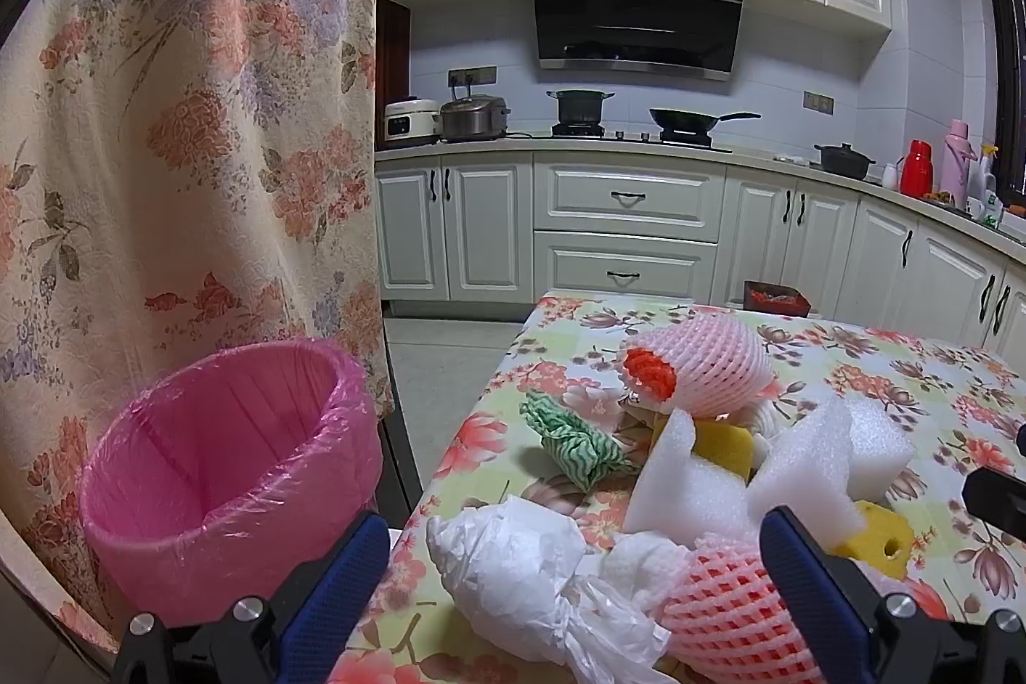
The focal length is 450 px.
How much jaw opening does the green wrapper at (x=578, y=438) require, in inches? Close to 1.4 in.
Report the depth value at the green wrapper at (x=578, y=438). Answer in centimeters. It's roughly 29.3 cm from the lens.
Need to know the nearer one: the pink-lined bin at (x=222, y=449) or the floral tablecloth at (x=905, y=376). Looks like the pink-lined bin.
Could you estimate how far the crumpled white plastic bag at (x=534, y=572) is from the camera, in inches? 7.0 in or so.
